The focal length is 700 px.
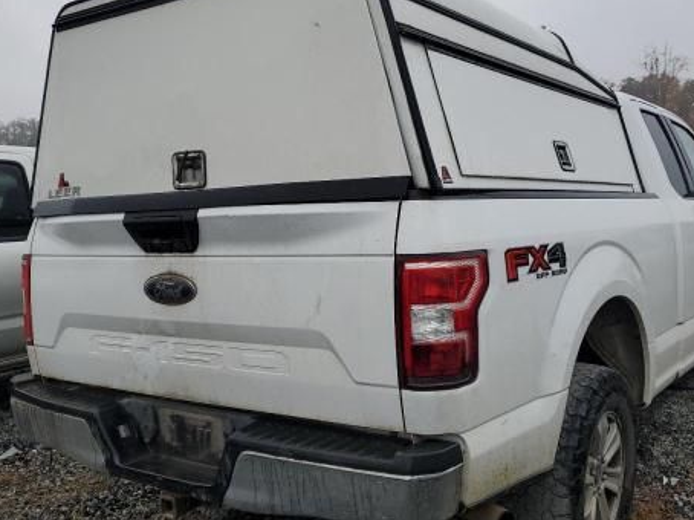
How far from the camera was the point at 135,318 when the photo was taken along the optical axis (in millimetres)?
2573

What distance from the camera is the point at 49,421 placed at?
2727 mm

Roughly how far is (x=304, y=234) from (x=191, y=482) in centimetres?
94

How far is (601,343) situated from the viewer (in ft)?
9.87

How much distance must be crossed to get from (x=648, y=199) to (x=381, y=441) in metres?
2.13

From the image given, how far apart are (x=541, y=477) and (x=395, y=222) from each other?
42.2 inches

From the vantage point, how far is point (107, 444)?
2.55m

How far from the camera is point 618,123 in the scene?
3.64m

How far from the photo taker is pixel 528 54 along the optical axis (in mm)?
2981

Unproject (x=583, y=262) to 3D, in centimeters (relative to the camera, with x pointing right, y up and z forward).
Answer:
(88, -1, 258)

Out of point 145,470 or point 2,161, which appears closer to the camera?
point 145,470

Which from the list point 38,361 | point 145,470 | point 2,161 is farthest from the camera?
point 2,161

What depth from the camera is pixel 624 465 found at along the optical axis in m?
2.80

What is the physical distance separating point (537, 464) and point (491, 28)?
5.44ft

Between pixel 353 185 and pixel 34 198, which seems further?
pixel 34 198

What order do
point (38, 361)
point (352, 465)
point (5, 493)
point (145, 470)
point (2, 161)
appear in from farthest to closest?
point (2, 161), point (5, 493), point (38, 361), point (145, 470), point (352, 465)

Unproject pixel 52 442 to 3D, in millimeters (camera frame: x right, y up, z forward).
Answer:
(-1147, -712, 2751)

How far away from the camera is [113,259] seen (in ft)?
8.59

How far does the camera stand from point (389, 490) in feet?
6.28

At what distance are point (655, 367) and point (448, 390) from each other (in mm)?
1721

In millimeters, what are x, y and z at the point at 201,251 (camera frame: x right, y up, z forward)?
(-493, 29, 2373)

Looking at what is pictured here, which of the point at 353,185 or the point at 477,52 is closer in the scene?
the point at 353,185

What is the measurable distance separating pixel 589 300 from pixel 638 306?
578 mm
